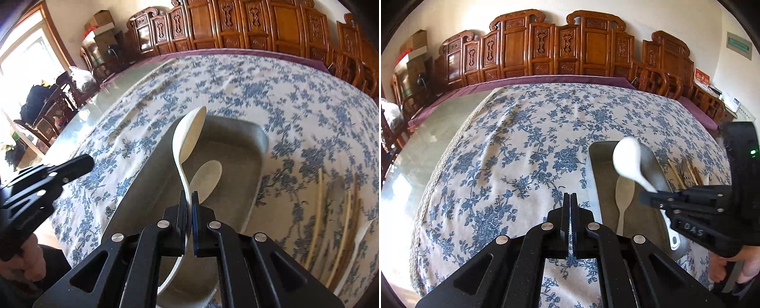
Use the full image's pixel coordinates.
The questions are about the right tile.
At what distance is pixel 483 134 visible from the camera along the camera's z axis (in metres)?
0.328

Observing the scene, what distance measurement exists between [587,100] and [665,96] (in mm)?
600

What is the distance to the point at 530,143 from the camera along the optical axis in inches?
12.18

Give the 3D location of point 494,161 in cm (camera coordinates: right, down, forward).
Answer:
(-15.7, -0.1, 27.2)

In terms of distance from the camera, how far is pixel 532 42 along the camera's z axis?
90.5 centimetres

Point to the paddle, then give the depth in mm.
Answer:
(623,196), 228 mm

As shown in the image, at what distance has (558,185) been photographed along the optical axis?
244 mm

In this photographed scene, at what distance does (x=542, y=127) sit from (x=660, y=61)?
1.441 m

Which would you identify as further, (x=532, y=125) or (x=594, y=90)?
(x=594, y=90)

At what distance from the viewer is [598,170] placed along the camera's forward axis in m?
0.264

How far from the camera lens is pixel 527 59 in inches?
38.93

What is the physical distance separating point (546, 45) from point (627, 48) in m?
0.718

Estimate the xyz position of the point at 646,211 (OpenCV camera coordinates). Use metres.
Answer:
(0.129, 0.086, 0.211)

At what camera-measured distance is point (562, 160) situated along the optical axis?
282mm

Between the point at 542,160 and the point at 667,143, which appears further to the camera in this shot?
the point at 667,143

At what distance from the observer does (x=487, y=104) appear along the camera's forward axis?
441mm

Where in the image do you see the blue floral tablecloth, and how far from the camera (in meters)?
[513, 147], 0.301 meters

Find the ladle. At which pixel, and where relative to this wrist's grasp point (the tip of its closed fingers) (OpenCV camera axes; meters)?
[629,161], offset (0.076, -0.035, 0.044)

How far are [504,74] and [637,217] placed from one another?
140.4 cm

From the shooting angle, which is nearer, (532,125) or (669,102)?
(532,125)

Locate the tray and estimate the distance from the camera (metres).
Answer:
(598,152), 0.253 metres
